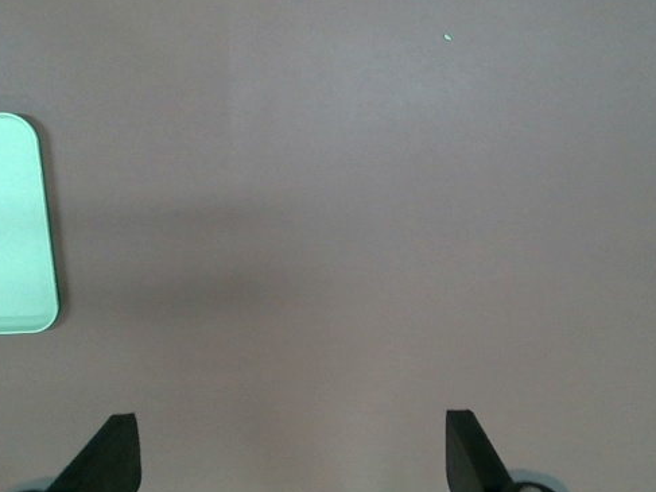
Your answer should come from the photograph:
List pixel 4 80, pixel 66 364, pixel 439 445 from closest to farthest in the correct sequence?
pixel 4 80 → pixel 66 364 → pixel 439 445

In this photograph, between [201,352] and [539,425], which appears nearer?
[201,352]

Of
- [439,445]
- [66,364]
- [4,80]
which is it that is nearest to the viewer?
[4,80]

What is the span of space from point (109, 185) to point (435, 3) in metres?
0.435

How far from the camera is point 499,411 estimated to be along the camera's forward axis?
2.311 feet

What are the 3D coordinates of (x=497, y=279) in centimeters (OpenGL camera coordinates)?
(21.5, -4.3, -66.3)

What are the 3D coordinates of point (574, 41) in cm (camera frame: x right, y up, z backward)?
(29.0, 24.1, -60.2)

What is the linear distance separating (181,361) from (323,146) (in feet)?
1.071

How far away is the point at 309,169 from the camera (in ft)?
2.038

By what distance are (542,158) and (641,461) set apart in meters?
0.458

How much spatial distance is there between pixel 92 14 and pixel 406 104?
0.370 m

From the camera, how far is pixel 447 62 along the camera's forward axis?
60.1 centimetres

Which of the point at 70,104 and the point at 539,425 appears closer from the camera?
the point at 70,104

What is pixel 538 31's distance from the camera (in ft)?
1.960

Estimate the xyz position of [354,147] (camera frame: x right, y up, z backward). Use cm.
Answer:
(3.2, 11.7, -61.8)

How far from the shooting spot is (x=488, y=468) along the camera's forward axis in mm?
117

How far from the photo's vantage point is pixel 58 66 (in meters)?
0.582

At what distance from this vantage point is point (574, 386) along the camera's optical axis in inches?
27.61

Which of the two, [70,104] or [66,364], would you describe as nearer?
[70,104]

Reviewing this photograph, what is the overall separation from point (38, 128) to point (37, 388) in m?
0.329

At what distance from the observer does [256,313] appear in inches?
25.92

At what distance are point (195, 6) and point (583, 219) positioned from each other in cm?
53.0

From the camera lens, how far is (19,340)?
65.2 cm
